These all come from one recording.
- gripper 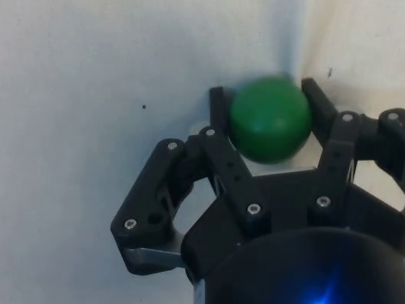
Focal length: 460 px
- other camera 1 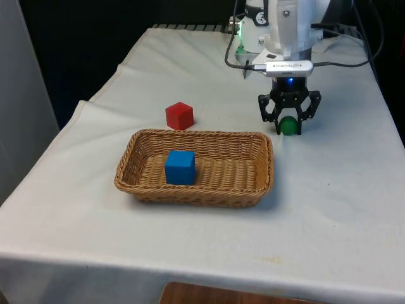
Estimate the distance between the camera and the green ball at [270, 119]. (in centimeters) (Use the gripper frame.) 22.8
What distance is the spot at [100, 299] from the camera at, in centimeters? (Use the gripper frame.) 38.7
